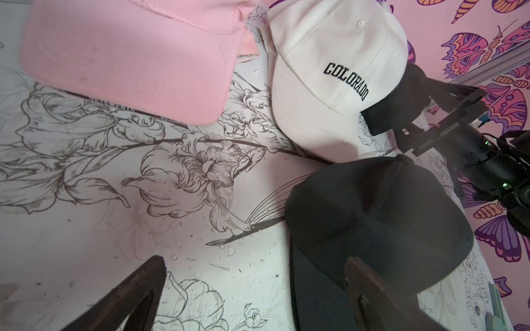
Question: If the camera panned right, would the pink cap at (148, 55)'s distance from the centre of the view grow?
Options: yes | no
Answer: yes

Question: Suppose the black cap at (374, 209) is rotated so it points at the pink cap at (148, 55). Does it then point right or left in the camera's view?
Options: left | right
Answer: left

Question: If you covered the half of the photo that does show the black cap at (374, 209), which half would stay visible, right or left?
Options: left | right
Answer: left

